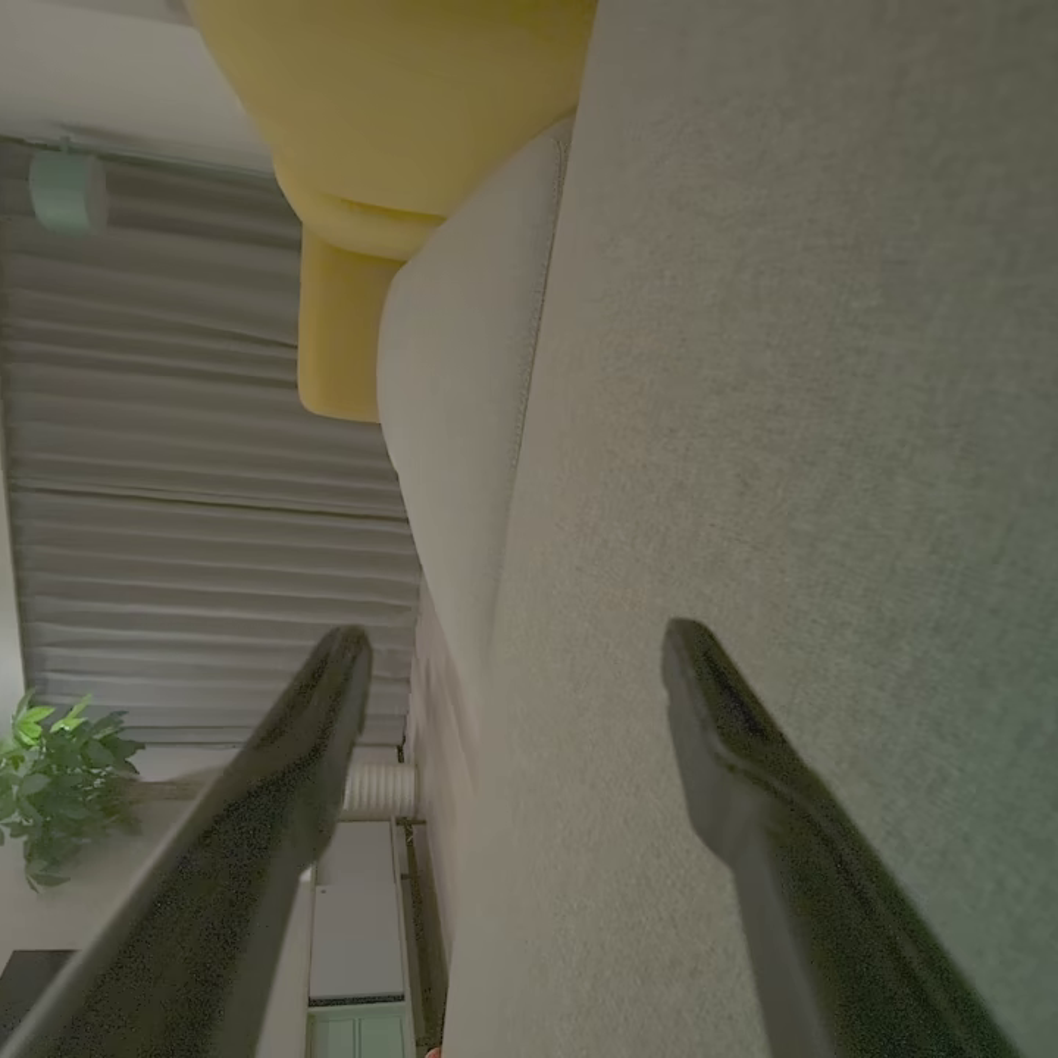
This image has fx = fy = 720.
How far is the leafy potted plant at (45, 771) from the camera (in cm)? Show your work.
Real size ≈ 63.8 cm
Edges: (10, 737), (109, 833)
Size in the image = √((109 - 10)² + (833 - 737)²) = 138 px
Depth = focal length × real size / size in the image = 720 × 63.8 / 138 = 332.9 cm
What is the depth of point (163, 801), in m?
3.45
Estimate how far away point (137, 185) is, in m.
3.21
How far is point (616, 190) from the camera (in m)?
0.28
